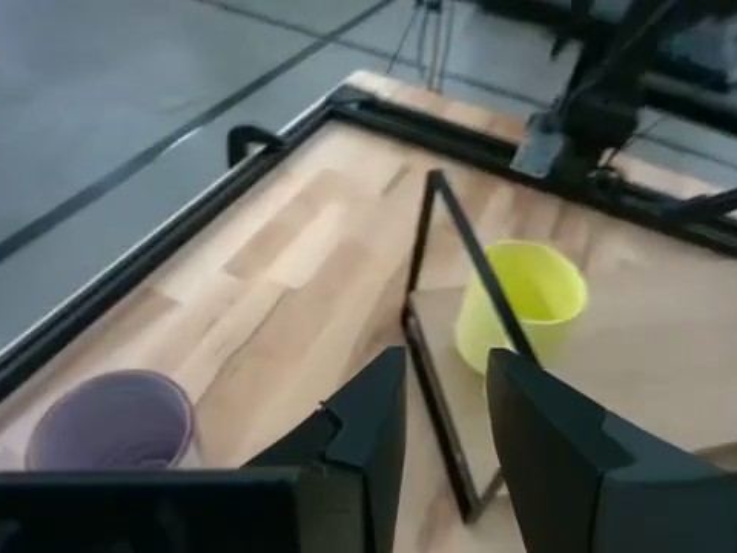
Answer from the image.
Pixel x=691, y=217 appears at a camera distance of 24.0 inches.
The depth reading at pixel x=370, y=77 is 34.0 inches.
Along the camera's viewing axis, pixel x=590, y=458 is 2.3 inches out.
